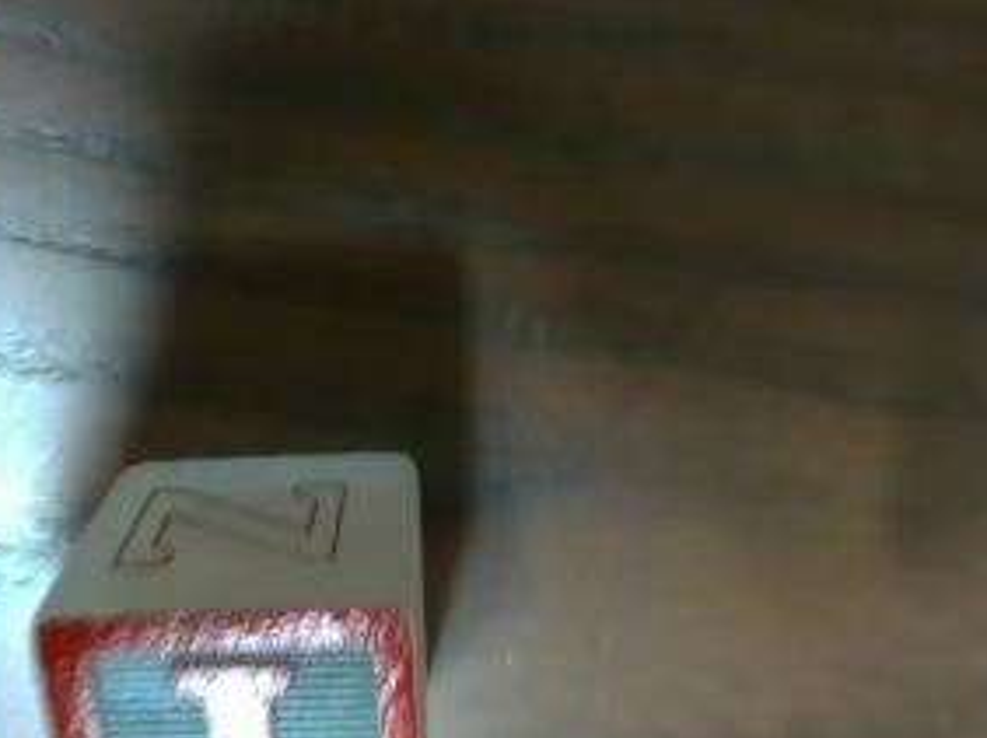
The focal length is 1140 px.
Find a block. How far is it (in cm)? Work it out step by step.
Position in the image: (232, 613)
Edge pixels: (43, 683), (421, 683)
Span in pixels = 421 − 43 = 378 px
Physical span ≈ 2.9 cm
Distance from the camera = focal length × physical span ÷ span in pixels = 1140 × 2.9 ÷ 378 = 8.7 cm
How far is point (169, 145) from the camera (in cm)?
10.2
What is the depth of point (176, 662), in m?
0.087
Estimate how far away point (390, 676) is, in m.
0.087
